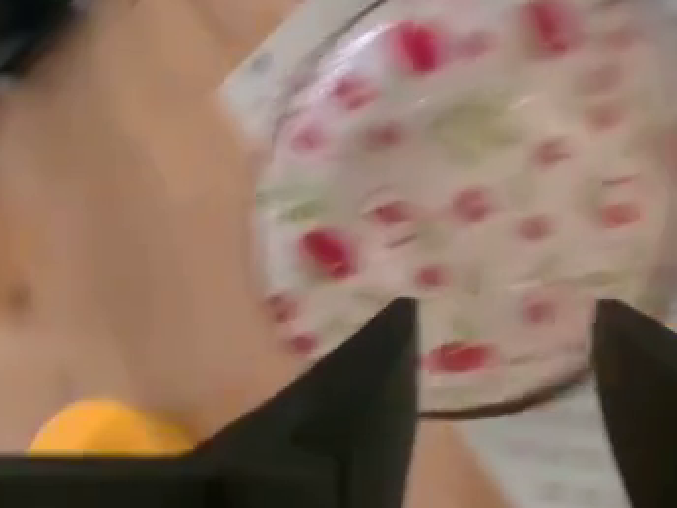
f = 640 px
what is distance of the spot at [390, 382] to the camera 8.1 centimeters
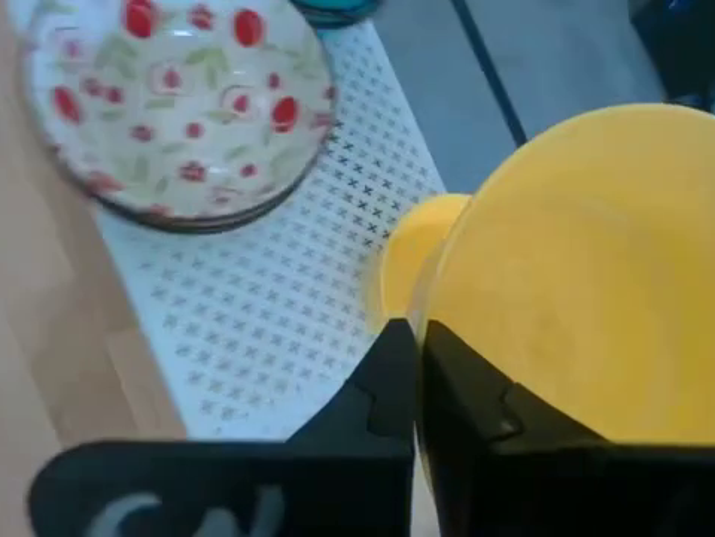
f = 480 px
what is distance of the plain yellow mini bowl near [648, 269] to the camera 15.4 centimeters
